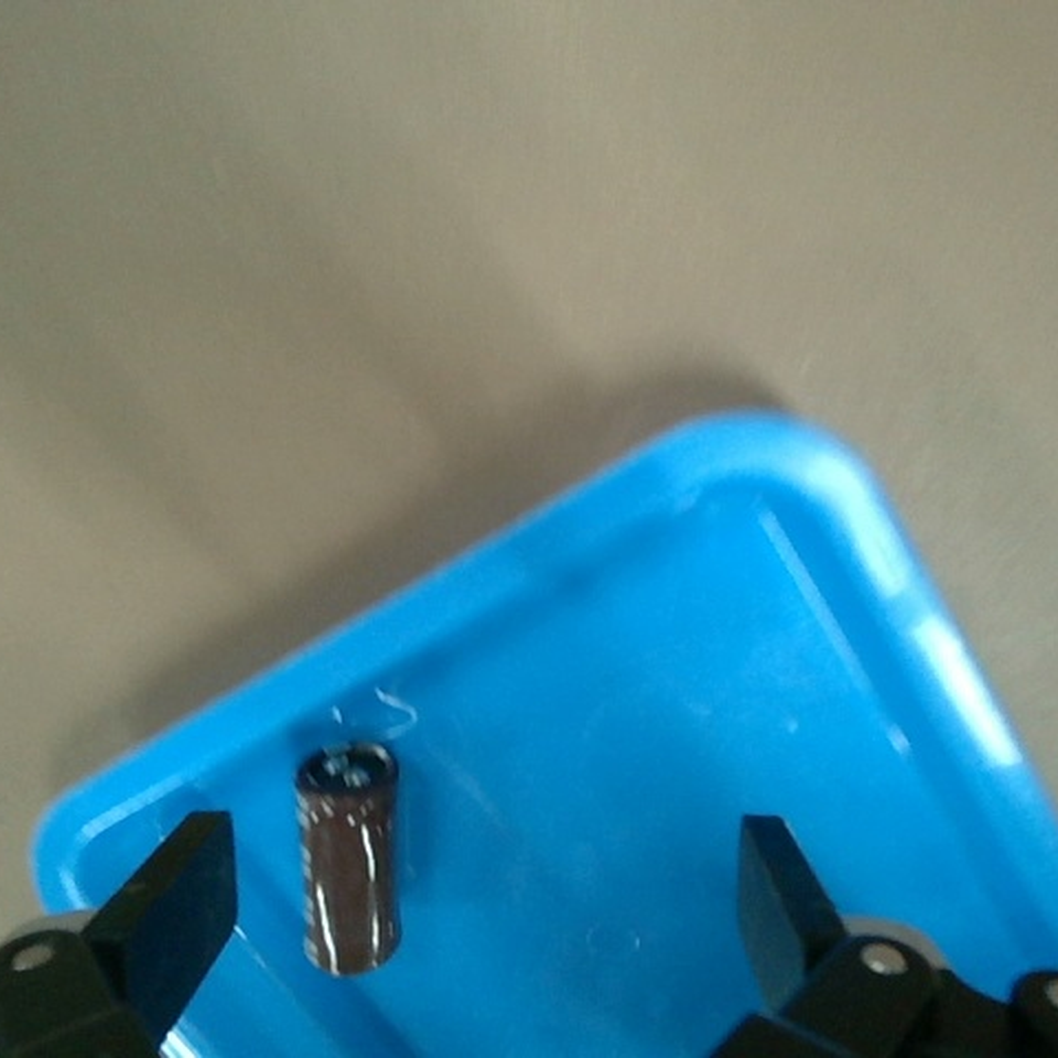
For a two-finger grasp, how wide is the electrolytic capacitor at 347,854? (in millimetres)
26 millimeters.
The electrolytic capacitor at 347,854: how long? (in millimetres)
70 millimeters.
The electrolytic capacitor at 347,854 is how far from the camera? (in millimetres)
238 millimeters.
